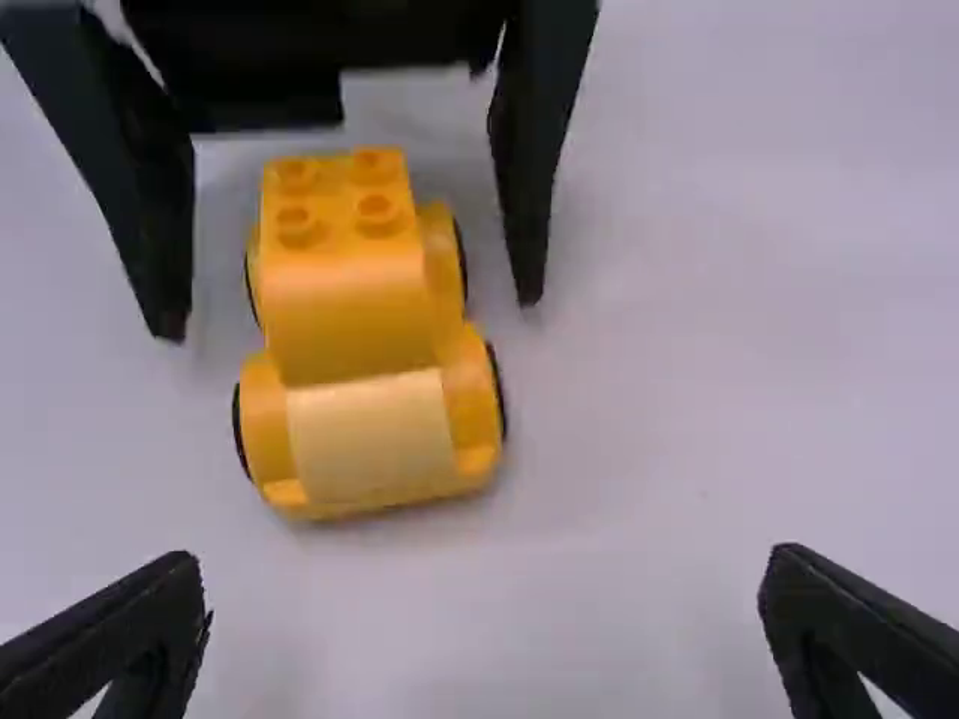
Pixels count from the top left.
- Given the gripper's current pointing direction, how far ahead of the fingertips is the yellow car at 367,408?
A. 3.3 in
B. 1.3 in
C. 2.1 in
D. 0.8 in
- B. 1.3 in
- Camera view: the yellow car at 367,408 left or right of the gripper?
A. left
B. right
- A. left
